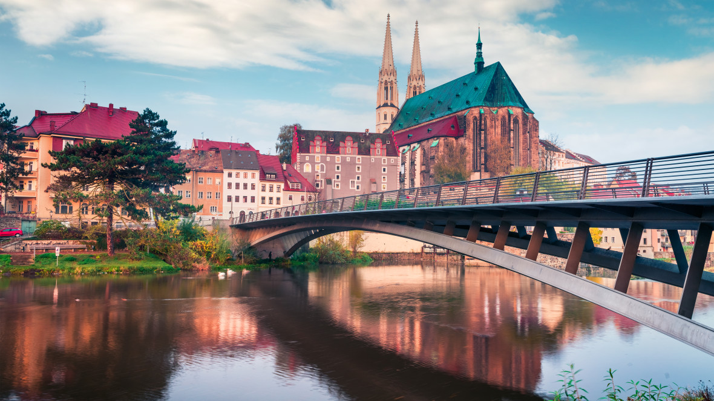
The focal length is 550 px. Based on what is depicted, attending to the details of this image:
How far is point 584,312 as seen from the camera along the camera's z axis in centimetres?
3142

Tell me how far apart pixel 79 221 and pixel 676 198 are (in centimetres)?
5040

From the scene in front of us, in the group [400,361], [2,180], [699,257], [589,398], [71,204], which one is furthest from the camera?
[2,180]

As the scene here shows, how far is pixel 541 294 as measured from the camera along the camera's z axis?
39.6 m

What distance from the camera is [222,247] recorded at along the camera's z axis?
177 ft

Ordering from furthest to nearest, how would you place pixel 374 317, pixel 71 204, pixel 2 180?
1. pixel 2 180
2. pixel 71 204
3. pixel 374 317

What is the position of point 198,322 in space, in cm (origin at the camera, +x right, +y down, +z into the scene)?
(-767, 590, 2666)

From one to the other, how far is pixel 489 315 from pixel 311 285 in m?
16.9

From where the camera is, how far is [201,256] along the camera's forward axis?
51.8 meters

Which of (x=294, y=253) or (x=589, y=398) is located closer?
(x=589, y=398)

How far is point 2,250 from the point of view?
4647 centimetres

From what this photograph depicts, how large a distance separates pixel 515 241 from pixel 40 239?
45.2 m

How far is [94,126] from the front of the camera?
2660 inches

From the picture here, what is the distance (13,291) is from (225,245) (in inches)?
856

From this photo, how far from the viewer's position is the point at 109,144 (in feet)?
154

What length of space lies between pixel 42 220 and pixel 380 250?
3885 cm

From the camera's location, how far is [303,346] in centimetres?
2261

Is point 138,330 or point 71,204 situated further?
point 71,204

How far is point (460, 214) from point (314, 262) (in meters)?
44.0

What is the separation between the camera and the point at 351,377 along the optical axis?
59.4ft

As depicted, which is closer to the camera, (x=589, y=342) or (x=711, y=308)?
(x=589, y=342)

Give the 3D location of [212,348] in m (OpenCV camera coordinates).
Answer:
(-5.65, 5.80, 21.61)

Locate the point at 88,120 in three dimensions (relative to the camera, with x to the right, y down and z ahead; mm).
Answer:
(-32954, -9882, 67812)
